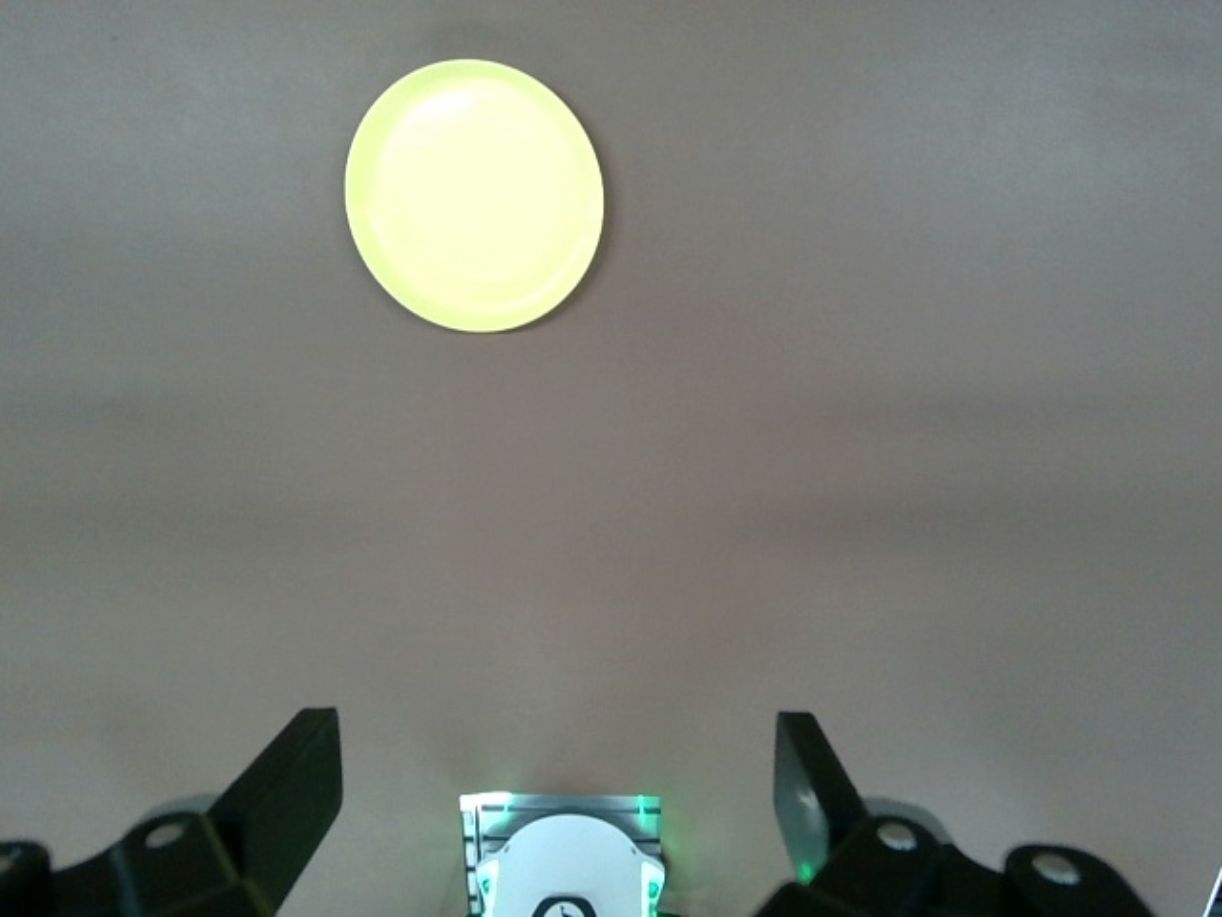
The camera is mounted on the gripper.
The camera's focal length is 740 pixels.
Judging by the image, how wide do you think the yellow plate is? Report lengths in centimeters. Roughly is fine.
18 centimetres wide.
Please report the distance between the lens and the yellow plate. Report lengths in centimeters. Roughly is fine.
54 centimetres or so.
